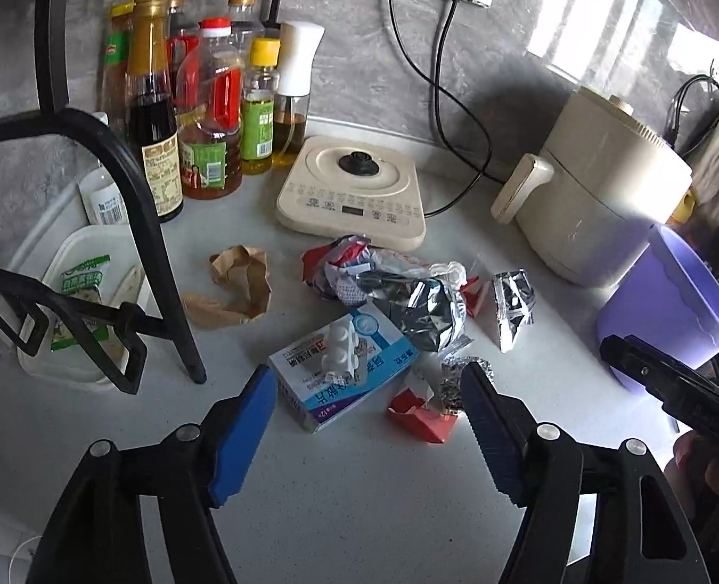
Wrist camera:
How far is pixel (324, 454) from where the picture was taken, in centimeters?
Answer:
Approx. 21.5 centimeters.
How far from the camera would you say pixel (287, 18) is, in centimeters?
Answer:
Approx. 33.5 centimeters.
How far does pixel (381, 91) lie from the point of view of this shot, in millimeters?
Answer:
Approx. 432 millimeters.
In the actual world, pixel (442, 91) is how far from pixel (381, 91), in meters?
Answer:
Approx. 0.093 meters.
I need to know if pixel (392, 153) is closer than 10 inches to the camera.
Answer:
No.
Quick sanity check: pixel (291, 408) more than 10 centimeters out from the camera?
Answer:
Yes.
